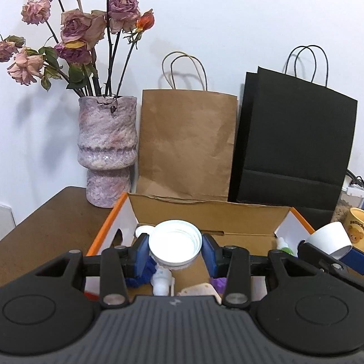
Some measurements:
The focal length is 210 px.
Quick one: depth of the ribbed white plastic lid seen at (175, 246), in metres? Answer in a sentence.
From the lens, the ribbed white plastic lid seen at (175, 246) is about 0.143 metres away.

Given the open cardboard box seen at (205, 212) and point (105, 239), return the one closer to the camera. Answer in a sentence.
In the depth comparison of the open cardboard box seen at (205, 212) and point (105, 239), the closer one is point (105, 239).

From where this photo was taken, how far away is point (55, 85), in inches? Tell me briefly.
Point (55, 85) has a depth from the camera of 18.4 inches.

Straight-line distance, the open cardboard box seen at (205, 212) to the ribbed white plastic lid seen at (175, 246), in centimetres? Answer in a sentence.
Measured point to point, the open cardboard box seen at (205, 212) and the ribbed white plastic lid seen at (175, 246) are 25.2 centimetres apart.

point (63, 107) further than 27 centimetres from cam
Yes

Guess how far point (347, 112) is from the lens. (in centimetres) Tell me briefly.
From the lens, point (347, 112) is about 32.7 centimetres away.

